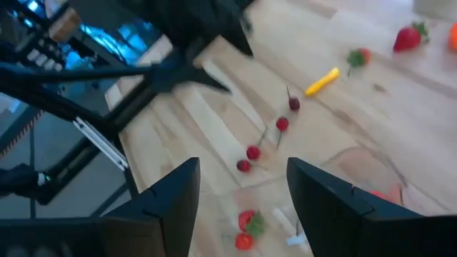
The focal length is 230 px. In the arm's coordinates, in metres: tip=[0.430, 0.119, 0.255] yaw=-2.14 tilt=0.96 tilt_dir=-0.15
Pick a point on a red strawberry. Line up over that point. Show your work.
Red strawberry: at (248, 221)
Going straight down, the gripper lands at: (332, 220)
Offset right in the picture ≈ -0.104 m
Offset up in the picture ≈ 0.001 m
Picture right, in the arm's axes = (cos(yaw), sin(yaw)) = (cos(-2.14), sin(-2.14)) = (-0.539, -0.842)
Picture up, in the arm's axes = (-sin(yaw), cos(yaw)) = (0.842, -0.539)
Move = offset right × picture right + offset up × picture up = -0.104 × (-0.539, -0.842) + 0.001 × (0.842, -0.539) = (0.057, 0.087) m
Goal = tip + move = (0.430, 0.119) + (0.057, 0.087) = (0.487, 0.206) m
Length of the move = √(0.057² + 0.087²) = 0.104 m
Already lined up (within 0.02 m)? 0.104 ≥ 0.02, so no
